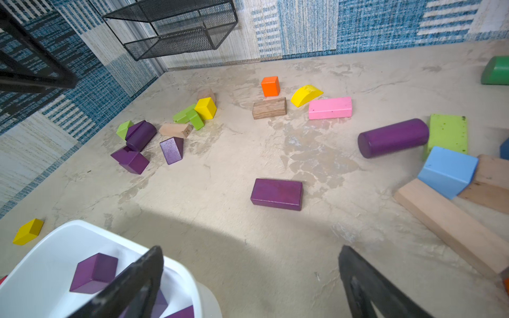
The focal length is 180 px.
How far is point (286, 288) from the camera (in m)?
0.168
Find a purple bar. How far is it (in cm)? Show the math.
Position in the image: (274, 193)
Opposite edges: (253, 189), (301, 196)
Apparent span = sqrt((301 - 253)^2 + (196 - 189)^2) = 49 px
Physical span: about 5.9 cm
Depth = focal length * physical span / apparent span = 180 * 5.9 / 49 = 21.7 cm
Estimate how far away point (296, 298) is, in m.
0.161
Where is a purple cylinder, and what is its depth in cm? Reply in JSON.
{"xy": [405, 135], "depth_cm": 19.5}
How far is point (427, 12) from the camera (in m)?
0.315
